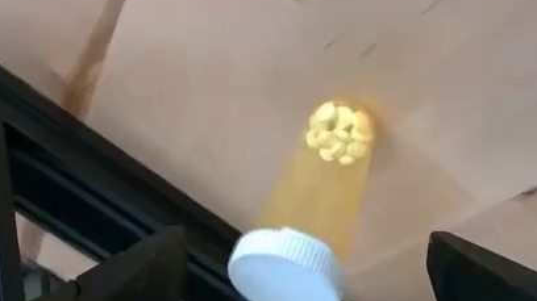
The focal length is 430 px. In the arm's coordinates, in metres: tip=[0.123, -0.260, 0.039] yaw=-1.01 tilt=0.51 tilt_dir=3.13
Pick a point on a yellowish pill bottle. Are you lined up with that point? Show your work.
Yellowish pill bottle: at (309, 201)
Spot straight below the gripper: (313, 252)
Gap right in the picture ≈ -0.004 m
Gap up in the picture ≈ 0.011 m
Picture right, in the arm's axes = (cos(yaw), sin(yaw)) = (cos(-1.01), sin(-1.01)) = (0.532, -0.847)
Picture up, in the arm's axes = (-sin(yaw), cos(yaw)) = (0.847, 0.532)
Move = gap right · picture right + gap up · picture up = -0.004 · (0.532, -0.847) + 0.011 · (0.847, 0.532) = (0.007, 0.009) m
New position = tip + move = (0.123, -0.260) + (0.007, 0.009) = (0.130, -0.251) m
Length of the move = √(0.007² + 0.009²) = 0.011 m
Lined up (within 0.02 m)? 0.011 < 0.02, so yes
